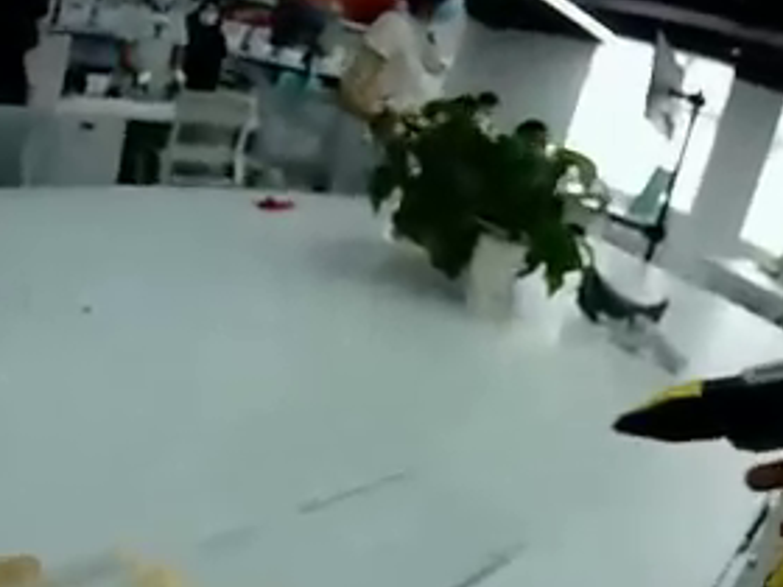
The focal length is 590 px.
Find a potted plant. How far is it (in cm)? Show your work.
Location: (487, 199)
Edges: (381, 157), (586, 260)
Span in pixels = √((586 − 381)² + (260 − 157)²) = 229 px
True span ≈ 34.4 cm
Distance from the camera = focal length × true span / span in pixels = 590 × 34.4 / 229 = 88.6 cm
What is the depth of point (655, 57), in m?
1.875
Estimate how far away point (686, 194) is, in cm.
529.4
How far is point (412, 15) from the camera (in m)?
1.623
